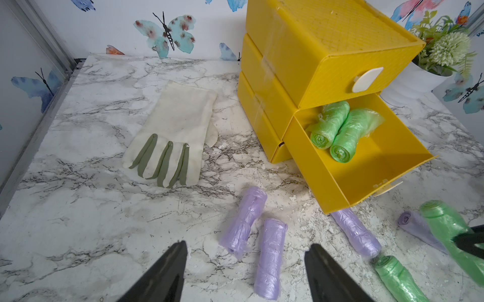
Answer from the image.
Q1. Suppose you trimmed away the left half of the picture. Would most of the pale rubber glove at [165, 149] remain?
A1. no

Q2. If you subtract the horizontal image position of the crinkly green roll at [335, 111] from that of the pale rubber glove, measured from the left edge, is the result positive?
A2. no

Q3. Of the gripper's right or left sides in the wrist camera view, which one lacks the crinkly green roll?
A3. left

